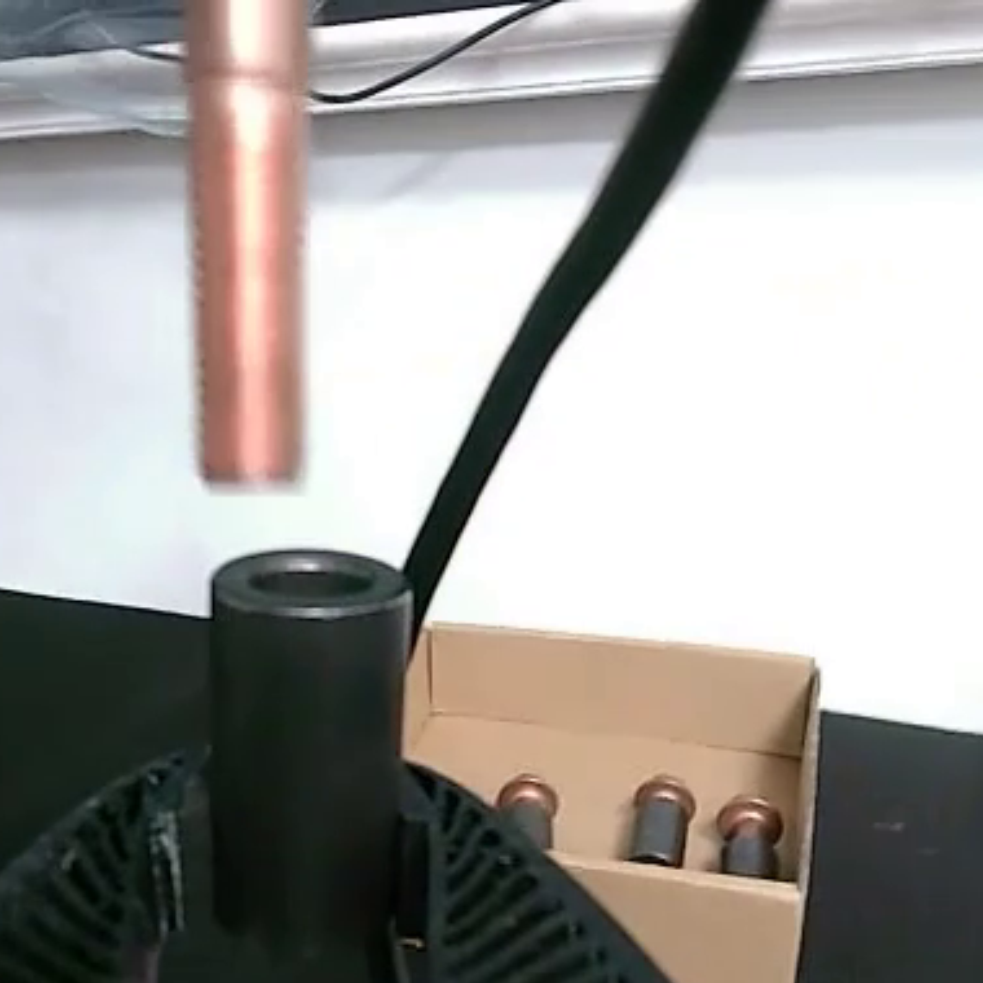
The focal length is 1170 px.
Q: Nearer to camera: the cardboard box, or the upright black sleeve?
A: The upright black sleeve.
